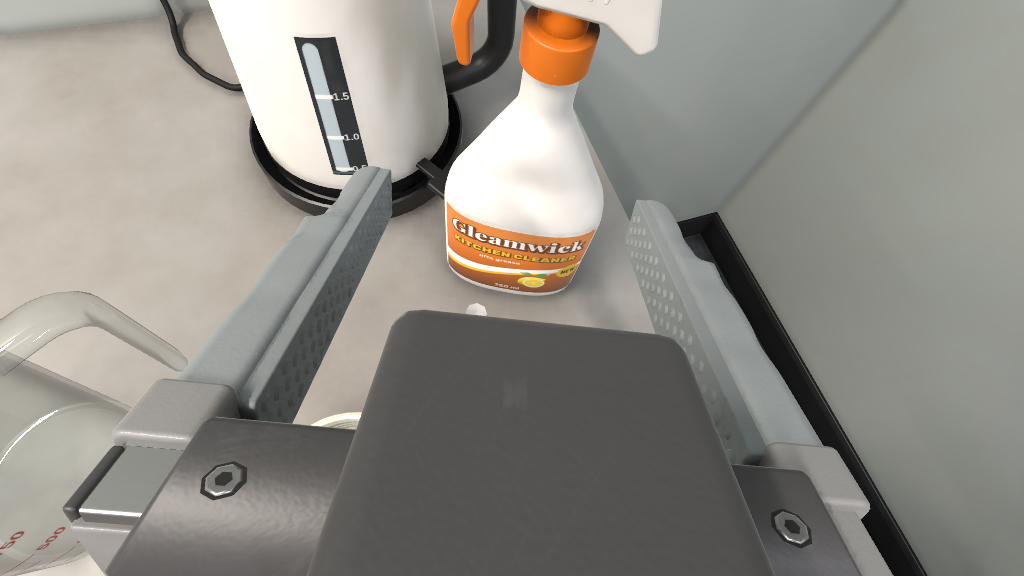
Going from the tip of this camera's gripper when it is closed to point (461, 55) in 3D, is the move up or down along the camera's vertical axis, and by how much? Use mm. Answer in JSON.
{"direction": "up", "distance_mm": 78}

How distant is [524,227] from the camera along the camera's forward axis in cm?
30.6

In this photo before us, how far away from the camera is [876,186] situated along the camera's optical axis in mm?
988

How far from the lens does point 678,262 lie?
13.0cm

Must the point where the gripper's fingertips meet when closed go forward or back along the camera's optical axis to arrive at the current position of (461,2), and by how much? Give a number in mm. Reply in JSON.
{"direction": "forward", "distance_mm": 33}

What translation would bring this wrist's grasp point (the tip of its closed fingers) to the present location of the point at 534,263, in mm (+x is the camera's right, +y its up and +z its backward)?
(16, -10, -179)

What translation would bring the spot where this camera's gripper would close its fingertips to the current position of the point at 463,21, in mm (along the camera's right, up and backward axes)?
(-21, 85, -40)

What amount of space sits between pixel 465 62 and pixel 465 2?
0.029m

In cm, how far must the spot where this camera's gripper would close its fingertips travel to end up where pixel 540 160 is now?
10.2

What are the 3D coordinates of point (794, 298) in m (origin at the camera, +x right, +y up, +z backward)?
(0.733, -0.027, -1.270)

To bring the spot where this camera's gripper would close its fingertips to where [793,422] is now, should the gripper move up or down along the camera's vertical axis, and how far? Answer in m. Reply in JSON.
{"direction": "down", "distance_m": 0.052}

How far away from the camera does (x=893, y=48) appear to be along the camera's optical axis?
892 mm

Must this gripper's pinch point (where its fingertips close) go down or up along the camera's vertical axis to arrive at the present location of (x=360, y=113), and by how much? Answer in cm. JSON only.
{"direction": "up", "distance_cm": 9.0}

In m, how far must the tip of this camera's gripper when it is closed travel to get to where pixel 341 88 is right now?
0.204

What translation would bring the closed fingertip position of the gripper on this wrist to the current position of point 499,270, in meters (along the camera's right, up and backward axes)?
(-0.009, -0.015, -0.196)

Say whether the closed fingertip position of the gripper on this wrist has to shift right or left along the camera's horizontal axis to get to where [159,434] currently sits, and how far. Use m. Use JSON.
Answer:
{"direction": "left", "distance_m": 0.049}

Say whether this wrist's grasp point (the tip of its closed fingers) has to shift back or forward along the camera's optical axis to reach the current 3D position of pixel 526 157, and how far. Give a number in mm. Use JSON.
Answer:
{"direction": "forward", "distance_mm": 93}

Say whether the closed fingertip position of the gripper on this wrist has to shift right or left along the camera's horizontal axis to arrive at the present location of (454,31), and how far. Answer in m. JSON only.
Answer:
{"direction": "left", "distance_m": 0.025}
